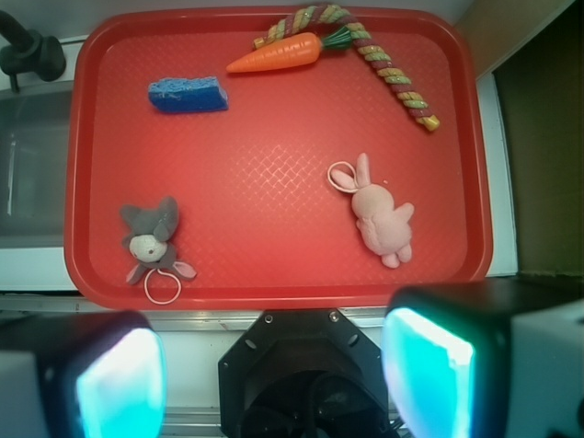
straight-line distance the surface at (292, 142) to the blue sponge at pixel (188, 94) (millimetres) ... 109
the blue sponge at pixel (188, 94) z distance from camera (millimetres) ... 277
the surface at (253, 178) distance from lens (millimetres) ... 298
